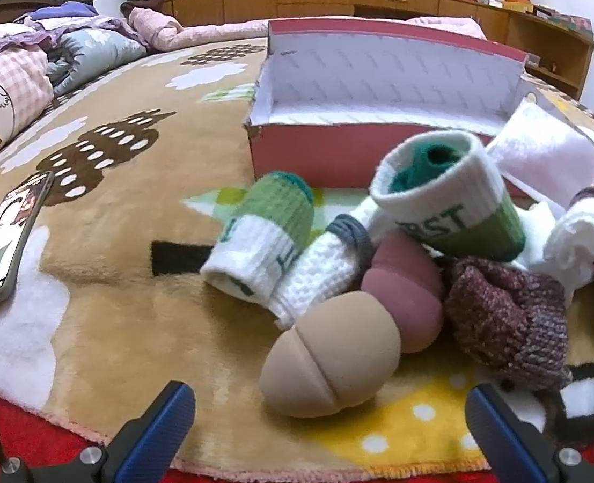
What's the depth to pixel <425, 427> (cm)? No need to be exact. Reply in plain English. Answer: From where the picture was taken, pixel <425, 427> is about 11 cm away.
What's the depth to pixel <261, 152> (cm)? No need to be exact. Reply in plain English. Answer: From where the picture was taken, pixel <261, 152> is about 20 cm away.
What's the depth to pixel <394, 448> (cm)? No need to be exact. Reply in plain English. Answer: From where the picture was taken, pixel <394, 448> is about 10 cm away.
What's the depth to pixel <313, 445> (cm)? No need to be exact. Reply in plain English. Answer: From where the picture was taken, pixel <313, 445> is about 11 cm away.
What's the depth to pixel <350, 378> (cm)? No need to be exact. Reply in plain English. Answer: From where the picture was taken, pixel <350, 378> is about 10 cm away.
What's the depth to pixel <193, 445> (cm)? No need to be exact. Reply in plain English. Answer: From where the picture was taken, pixel <193, 445> is about 11 cm away.
